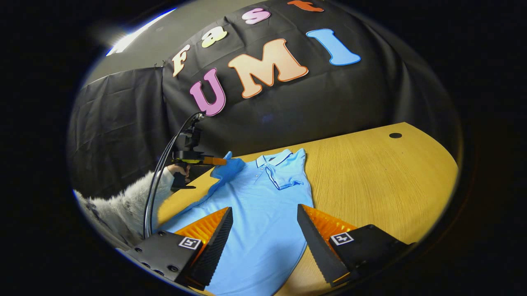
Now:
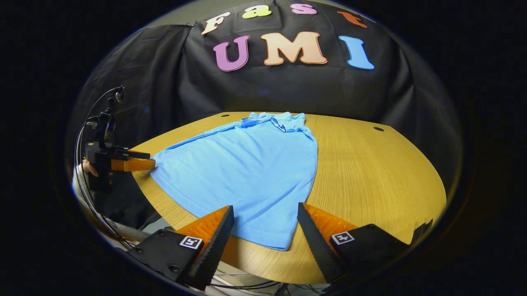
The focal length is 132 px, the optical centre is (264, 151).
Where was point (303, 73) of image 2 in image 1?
[289, 95]
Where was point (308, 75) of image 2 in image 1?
[295, 95]
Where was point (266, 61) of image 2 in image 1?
[244, 94]
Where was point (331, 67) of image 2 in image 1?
[316, 76]
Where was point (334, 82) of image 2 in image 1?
[326, 93]
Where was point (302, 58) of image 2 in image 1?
[280, 77]
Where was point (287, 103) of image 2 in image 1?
[287, 135]
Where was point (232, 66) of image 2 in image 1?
[215, 109]
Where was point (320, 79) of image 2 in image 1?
[310, 95]
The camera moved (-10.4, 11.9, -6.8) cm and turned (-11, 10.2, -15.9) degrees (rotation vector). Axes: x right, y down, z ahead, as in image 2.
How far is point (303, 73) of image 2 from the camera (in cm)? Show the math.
Match in image 1: (289, 95)
Lens distortion: too large to triangulate
Estimated depth ≈ 57.8 cm
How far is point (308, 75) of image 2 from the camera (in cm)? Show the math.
Match in image 1: (295, 95)
Lens distortion: too large to triangulate
Estimated depth ≈ 57.4 cm
